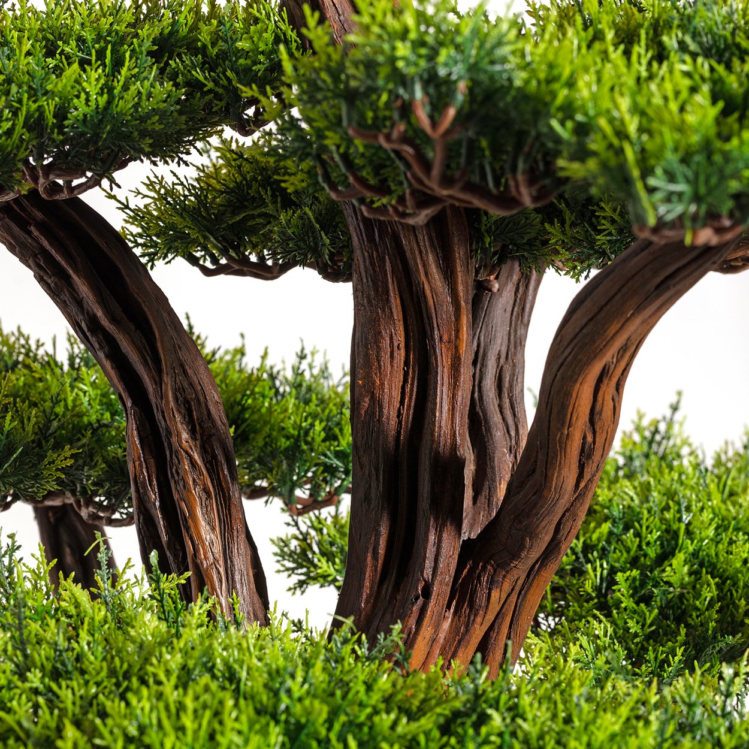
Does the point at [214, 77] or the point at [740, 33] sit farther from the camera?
point at [214, 77]
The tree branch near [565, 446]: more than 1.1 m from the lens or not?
Nope
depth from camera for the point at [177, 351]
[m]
0.644
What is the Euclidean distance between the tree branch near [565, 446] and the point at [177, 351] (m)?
0.196
